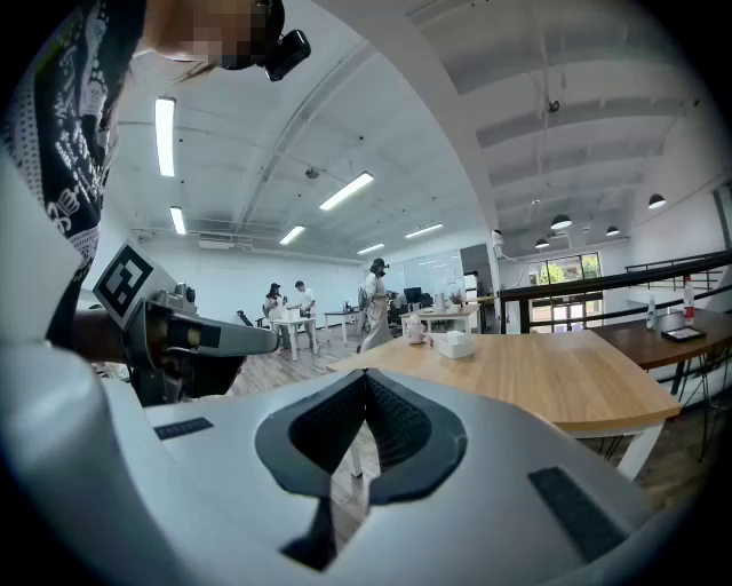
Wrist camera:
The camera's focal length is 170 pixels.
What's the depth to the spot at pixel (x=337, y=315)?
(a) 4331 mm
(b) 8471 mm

a

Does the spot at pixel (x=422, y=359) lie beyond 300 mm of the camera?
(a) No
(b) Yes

b

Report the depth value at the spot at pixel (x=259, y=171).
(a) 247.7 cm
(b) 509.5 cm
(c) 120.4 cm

a

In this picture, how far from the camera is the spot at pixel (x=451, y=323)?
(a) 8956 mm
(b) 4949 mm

b

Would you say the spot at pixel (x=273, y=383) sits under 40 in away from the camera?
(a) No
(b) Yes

a

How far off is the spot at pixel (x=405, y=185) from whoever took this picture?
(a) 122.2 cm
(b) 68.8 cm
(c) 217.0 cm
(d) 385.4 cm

d

